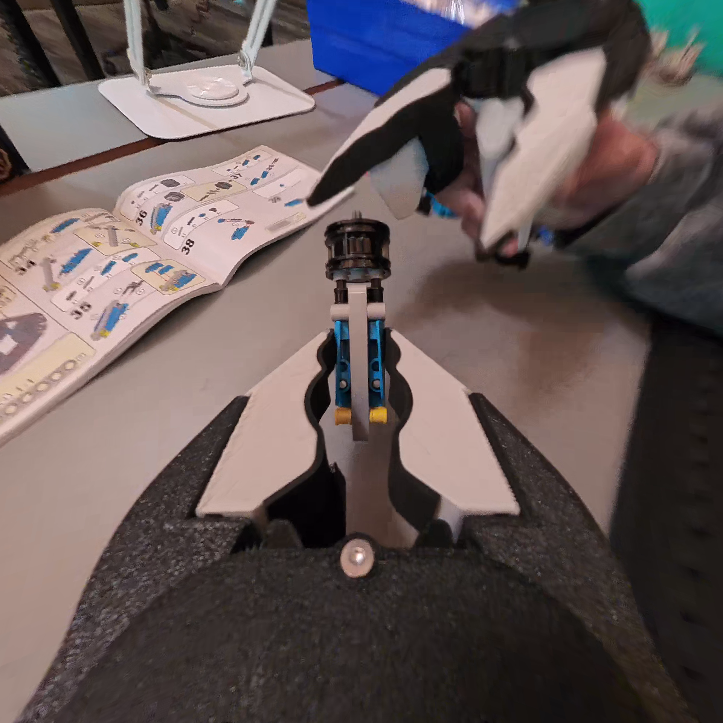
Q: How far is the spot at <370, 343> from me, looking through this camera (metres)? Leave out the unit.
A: 0.140
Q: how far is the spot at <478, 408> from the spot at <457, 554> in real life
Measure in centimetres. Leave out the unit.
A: 4.5
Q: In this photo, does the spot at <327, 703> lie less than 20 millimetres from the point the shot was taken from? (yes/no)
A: no
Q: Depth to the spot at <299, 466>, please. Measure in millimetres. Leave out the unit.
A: 71
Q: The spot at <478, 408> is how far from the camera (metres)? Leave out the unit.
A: 0.089
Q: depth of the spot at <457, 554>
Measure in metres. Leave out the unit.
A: 0.052
